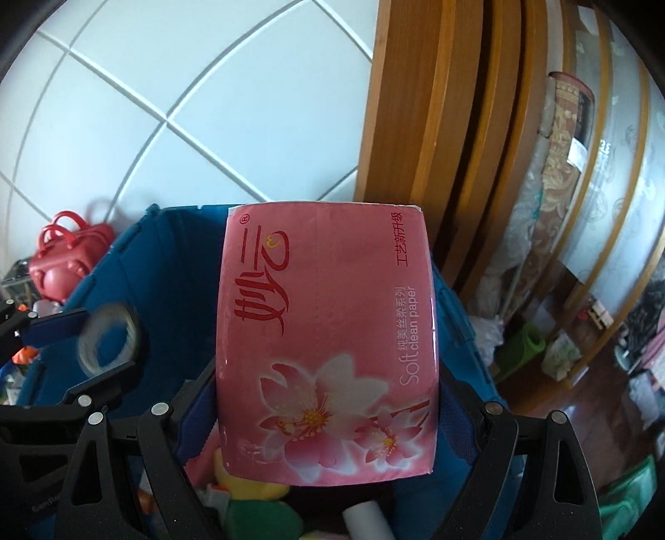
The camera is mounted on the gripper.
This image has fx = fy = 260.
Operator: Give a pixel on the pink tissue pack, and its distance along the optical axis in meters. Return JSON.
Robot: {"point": [328, 353], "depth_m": 0.089}
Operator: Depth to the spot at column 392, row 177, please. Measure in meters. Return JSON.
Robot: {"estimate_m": 0.500}
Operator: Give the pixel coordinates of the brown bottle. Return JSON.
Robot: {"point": null}
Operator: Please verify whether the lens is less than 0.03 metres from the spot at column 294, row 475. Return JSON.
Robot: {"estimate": false}
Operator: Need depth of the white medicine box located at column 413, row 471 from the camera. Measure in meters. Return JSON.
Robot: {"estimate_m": null}
